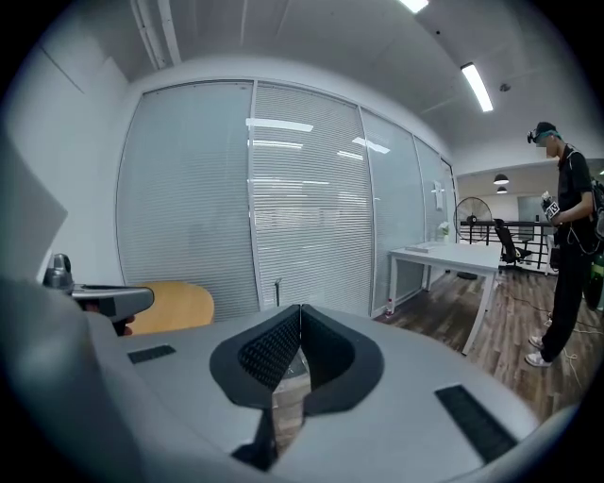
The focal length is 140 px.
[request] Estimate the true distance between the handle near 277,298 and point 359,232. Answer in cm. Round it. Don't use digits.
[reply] eighty-eight centimetres
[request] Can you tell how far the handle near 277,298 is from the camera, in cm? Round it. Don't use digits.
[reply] ninety centimetres
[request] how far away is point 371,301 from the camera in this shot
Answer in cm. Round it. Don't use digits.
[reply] one hundred thirty-three centimetres
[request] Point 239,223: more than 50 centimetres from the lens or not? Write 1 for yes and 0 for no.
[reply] 1
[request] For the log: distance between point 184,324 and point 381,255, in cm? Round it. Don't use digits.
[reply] one hundred fifty-seven centimetres
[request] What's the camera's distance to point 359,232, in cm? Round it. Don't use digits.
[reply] one hundred twenty-three centimetres
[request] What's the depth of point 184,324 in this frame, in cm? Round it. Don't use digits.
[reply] thirty-five centimetres
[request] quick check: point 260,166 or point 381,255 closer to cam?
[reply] point 260,166
